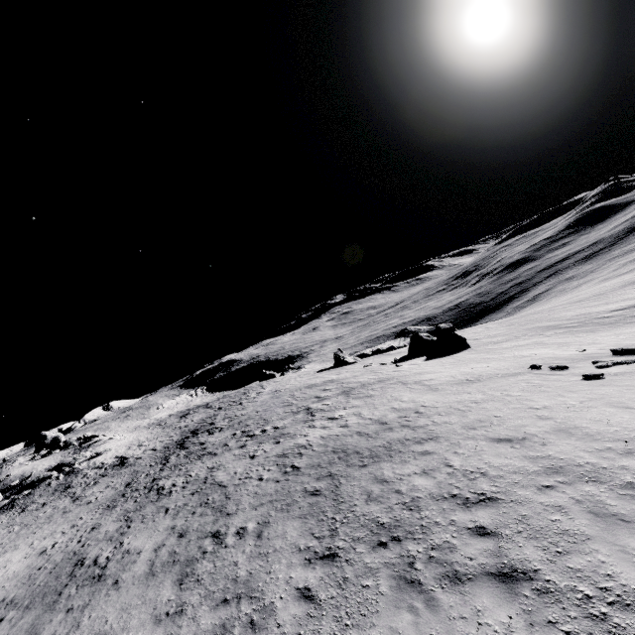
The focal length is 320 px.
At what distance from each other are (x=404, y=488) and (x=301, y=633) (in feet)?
14.9

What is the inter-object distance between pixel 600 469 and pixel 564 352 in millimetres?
16722

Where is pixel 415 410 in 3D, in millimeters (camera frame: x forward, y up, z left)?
(15289, -4467, -4706)

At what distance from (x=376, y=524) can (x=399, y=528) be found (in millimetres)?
698

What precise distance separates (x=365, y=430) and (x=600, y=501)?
30.7ft

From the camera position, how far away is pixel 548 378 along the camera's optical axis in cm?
1527

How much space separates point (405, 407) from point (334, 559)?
9.46 m

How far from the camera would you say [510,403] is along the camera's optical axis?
42.4 ft

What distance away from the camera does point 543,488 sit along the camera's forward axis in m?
7.46

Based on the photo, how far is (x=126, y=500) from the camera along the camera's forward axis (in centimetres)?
2011

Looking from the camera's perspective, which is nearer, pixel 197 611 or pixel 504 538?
pixel 504 538

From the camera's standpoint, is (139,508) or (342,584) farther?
(139,508)

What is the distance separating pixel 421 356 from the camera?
113 feet

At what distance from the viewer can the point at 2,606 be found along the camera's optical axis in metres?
12.9

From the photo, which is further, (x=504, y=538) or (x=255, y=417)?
(x=255, y=417)

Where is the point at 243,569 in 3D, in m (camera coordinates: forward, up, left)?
(8.71, -6.90, 2.03)

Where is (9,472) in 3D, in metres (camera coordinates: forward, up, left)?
(39.19, -19.17, 38.02)

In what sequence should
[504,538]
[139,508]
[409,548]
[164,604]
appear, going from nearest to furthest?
[504,538], [409,548], [164,604], [139,508]

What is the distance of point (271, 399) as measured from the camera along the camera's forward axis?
31875mm

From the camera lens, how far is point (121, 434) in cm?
4959

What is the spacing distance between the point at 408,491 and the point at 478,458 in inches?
92.8

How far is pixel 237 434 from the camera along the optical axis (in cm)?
2416

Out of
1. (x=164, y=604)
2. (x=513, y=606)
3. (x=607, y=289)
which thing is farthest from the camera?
(x=607, y=289)
